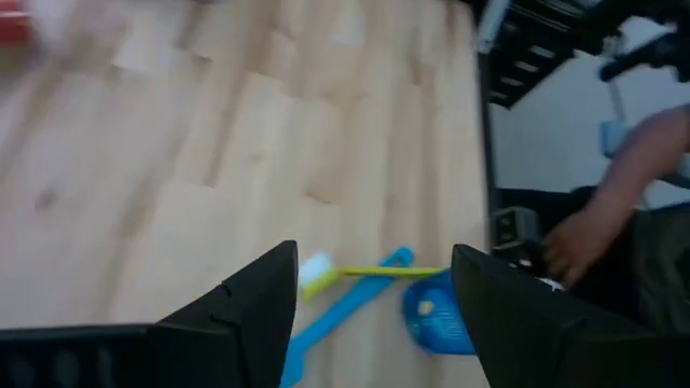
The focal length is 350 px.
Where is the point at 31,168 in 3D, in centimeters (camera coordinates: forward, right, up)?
(32.5, -29.7, 2.6)

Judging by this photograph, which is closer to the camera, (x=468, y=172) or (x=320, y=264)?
(x=320, y=264)

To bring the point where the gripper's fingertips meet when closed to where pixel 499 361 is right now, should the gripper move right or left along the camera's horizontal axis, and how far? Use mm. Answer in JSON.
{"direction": "right", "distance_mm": 25}

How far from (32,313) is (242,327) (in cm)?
33.4

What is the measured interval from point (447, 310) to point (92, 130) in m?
0.396

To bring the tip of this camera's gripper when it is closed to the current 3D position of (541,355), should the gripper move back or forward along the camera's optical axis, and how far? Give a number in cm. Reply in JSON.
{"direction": "back", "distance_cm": 4.5}

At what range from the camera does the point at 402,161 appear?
0.483 m

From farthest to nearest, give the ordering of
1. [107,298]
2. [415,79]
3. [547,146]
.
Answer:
[547,146] → [415,79] → [107,298]

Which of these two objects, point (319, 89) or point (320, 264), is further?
point (319, 89)

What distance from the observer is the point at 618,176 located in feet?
2.088

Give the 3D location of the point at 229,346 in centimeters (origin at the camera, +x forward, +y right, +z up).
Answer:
(5.7, -1.9, -2.5)

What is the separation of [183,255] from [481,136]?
1.468 ft

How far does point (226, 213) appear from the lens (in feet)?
1.219

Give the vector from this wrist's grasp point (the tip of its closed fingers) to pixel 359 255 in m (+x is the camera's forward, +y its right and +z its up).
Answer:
(0.294, 0.003, -0.050)

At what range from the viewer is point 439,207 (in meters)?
0.470

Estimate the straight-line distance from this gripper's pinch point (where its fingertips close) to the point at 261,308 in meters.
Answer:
0.048

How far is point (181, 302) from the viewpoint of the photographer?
323 millimetres

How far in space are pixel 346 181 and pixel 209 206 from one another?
0.164 meters

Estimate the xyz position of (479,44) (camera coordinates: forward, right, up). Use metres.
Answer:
(0.630, 0.238, 0.274)

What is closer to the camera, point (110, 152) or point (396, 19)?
point (110, 152)

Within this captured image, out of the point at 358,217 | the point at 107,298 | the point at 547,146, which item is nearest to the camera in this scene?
the point at 107,298

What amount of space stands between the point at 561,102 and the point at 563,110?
0.047 metres

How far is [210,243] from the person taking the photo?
1.161 feet

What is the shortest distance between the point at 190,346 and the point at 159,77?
0.446 metres

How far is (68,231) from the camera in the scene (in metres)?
0.315

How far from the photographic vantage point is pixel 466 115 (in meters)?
0.564

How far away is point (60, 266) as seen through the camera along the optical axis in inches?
11.88
